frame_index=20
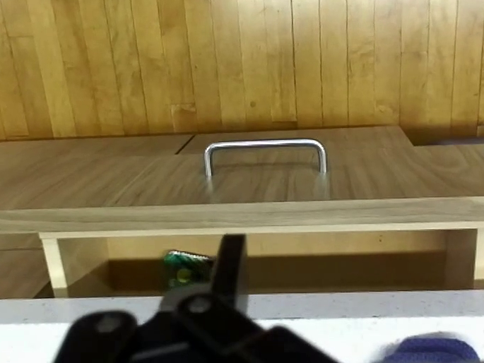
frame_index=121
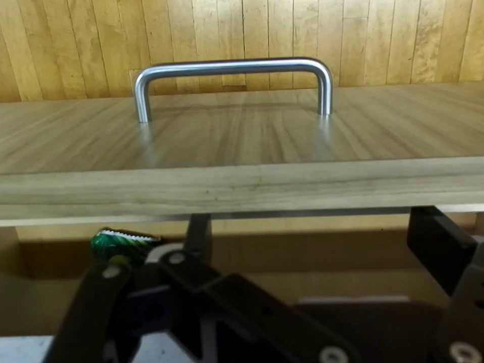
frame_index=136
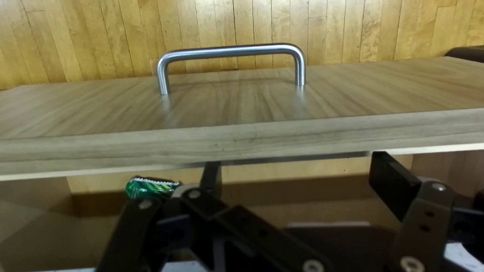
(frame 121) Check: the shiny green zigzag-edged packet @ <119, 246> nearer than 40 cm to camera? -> yes
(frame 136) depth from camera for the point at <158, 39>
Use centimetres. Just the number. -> 85.6
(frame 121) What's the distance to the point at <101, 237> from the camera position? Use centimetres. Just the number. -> 25.2
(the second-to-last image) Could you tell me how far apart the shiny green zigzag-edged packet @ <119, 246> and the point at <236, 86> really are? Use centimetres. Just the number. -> 69.5
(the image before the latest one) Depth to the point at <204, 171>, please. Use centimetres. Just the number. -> 13.4
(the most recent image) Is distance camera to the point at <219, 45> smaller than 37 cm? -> no
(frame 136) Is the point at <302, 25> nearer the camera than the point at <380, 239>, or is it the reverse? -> point at <380, 239>
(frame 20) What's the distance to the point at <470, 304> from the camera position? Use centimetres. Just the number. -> 36.1
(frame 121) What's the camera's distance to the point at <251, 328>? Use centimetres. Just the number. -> 8.1
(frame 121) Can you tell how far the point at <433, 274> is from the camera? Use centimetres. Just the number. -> 14.2
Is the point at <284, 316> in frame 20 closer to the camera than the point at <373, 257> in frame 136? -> no
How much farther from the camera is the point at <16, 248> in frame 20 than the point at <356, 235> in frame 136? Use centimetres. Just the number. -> 48.8
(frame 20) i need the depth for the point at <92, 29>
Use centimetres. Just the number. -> 116.1
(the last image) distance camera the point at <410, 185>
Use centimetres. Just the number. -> 12.5
